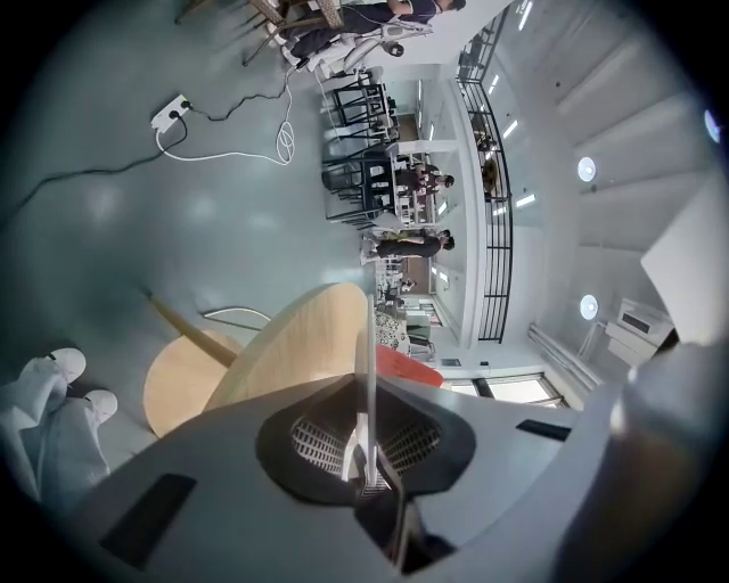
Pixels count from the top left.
**Of the two, the surface at (484, 260) and the surface at (228, 354), which is closest to the camera?
a: the surface at (484, 260)
b: the surface at (228, 354)**
b

**I'd like the distance from the camera to the surface at (424, 320).
a: 6.7 ft
b: 14.8 ft
c: 9.9 ft**
b

**is the surface at (227, 200) closer than 0.86 ft to the camera
a: No
b: Yes**
a

